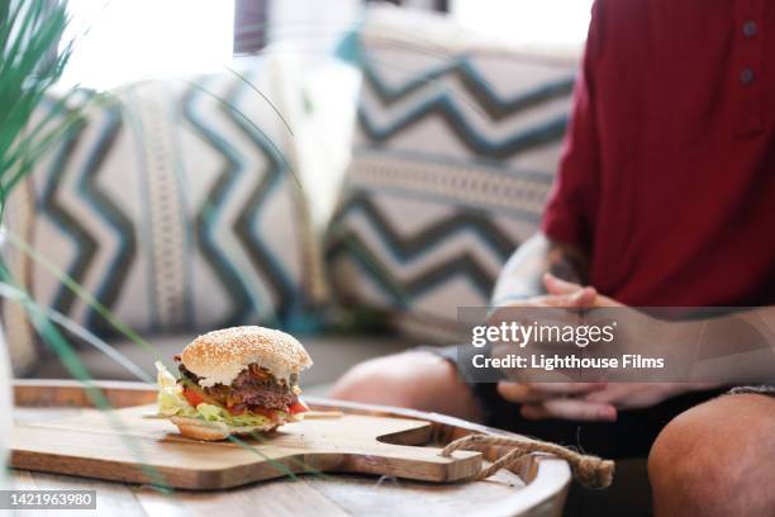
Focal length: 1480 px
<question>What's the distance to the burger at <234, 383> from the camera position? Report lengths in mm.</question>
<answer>About 1160 mm from the camera.</answer>
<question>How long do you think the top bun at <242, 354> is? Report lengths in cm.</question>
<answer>9.9 cm, roughly.</answer>
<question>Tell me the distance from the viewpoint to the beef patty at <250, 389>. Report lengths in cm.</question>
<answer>Around 116.0 cm.</answer>
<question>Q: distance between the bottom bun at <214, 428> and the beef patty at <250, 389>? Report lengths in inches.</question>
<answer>About 1.6 in.</answer>
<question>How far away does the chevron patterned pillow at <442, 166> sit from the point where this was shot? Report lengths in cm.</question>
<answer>It's about 216.4 cm away.</answer>
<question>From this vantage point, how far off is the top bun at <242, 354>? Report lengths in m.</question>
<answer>Looks like 1.154 m.</answer>
